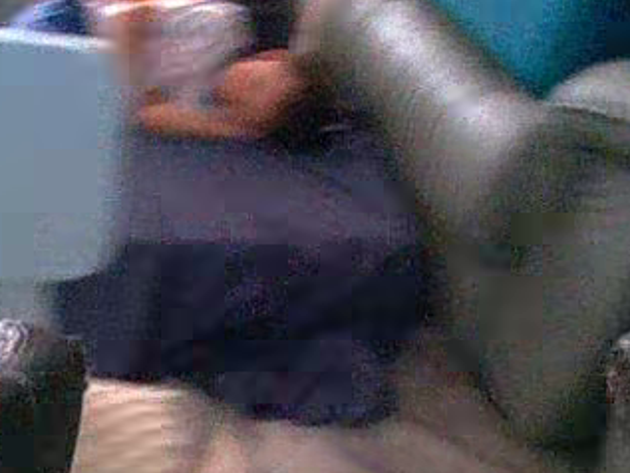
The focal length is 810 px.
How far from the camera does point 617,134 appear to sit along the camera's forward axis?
0.87 meters

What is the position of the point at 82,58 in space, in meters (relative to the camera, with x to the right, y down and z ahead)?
(-0.166, -0.126, 0.586)

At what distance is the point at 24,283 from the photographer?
64.0cm

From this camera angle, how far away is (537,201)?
0.98 metres

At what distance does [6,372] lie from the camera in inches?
3.09

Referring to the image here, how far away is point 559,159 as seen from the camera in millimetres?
940

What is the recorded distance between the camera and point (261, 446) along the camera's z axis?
110.0 cm

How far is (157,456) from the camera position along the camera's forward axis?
580 millimetres

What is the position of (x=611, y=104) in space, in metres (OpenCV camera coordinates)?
(0.310, -0.137, 0.872)

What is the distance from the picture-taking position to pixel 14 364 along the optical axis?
8.1cm

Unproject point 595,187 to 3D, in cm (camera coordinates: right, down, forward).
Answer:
(31.1, -5.3, 91.7)

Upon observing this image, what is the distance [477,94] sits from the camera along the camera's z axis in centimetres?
110.8
